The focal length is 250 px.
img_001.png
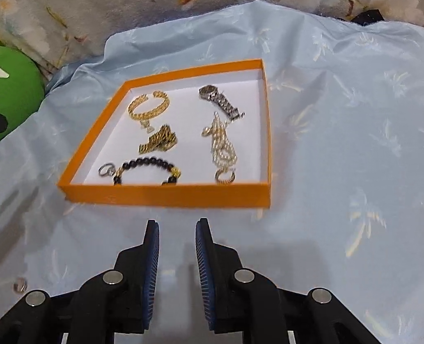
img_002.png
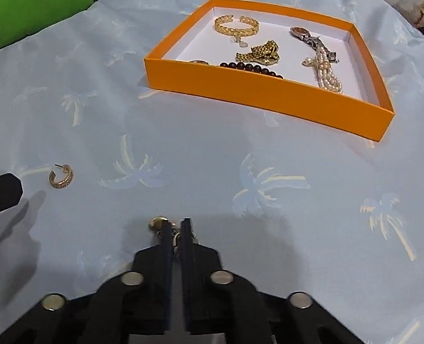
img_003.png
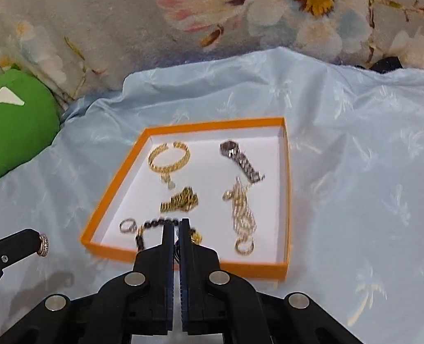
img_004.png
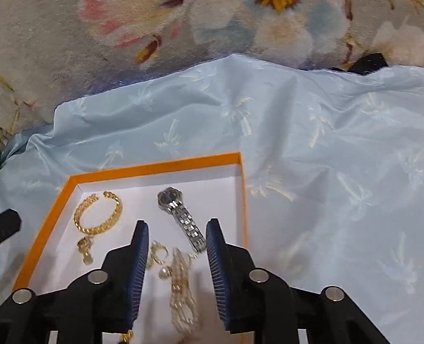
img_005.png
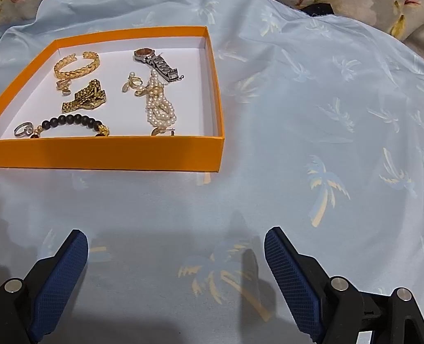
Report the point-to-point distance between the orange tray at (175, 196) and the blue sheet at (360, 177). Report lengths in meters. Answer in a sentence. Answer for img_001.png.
Measured in 3D, the distance from the orange tray at (175, 196) to the blue sheet at (360, 177) is 0.159m.
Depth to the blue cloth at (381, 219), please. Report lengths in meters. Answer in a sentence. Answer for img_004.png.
The depth at the blue cloth at (381, 219) is 0.186m.
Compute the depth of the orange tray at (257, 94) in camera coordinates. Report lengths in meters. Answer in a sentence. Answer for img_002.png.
From where the picture was taken, the orange tray at (257, 94) is about 0.184m away.
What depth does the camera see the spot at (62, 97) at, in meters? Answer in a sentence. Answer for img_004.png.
The spot at (62, 97) lies at roughly 0.374m from the camera.
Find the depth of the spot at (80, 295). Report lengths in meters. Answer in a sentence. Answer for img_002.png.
The spot at (80, 295) has a depth from the camera of 0.105m.
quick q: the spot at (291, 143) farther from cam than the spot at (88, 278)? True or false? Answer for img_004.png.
true
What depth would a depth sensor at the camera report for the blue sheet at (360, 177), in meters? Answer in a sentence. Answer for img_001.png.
Along the camera's viewing axis, the blue sheet at (360, 177) is 0.194m out.
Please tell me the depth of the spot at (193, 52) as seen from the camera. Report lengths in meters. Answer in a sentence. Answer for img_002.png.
From the lens, the spot at (193, 52) is about 0.250m away.
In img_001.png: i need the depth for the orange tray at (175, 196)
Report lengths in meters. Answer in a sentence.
The depth at the orange tray at (175, 196) is 0.201m.
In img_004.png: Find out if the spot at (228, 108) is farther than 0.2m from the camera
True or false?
true
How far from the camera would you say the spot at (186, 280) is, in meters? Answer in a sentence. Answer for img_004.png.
The spot at (186, 280) is at a depth of 0.179m.
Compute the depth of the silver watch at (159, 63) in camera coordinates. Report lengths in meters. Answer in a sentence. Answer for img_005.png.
The silver watch at (159, 63) lies at roughly 0.249m from the camera.
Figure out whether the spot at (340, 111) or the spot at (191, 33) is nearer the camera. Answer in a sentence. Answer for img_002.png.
Of the spot at (191, 33) and the spot at (340, 111), the lower depth value goes to the spot at (340, 111).
